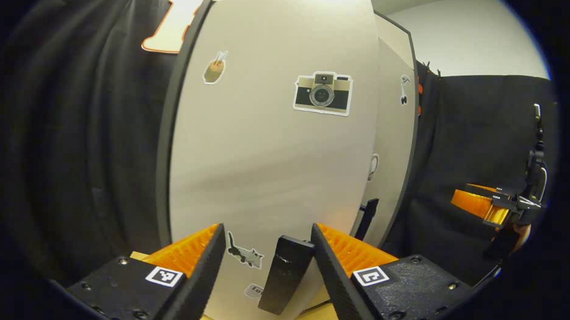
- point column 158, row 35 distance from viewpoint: 441mm
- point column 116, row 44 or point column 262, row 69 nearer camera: point column 262, row 69
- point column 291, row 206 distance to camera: 157mm
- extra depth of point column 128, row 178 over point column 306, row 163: 348mm
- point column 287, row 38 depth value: 145mm
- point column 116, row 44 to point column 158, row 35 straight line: 163mm
